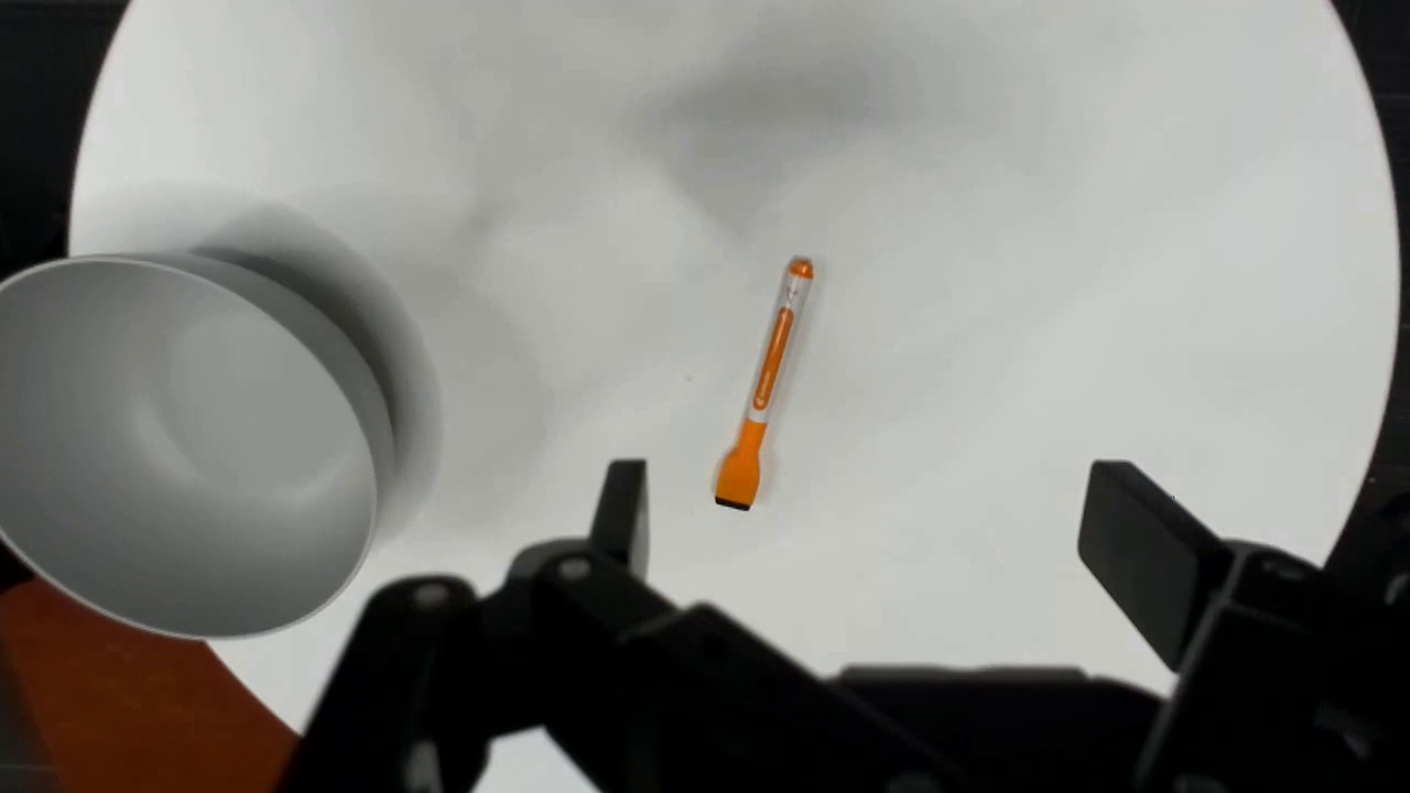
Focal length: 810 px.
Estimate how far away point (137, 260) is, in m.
0.28
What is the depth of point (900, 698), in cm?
9.1
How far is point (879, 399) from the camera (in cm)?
37.3
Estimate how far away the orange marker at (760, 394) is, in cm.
38.2
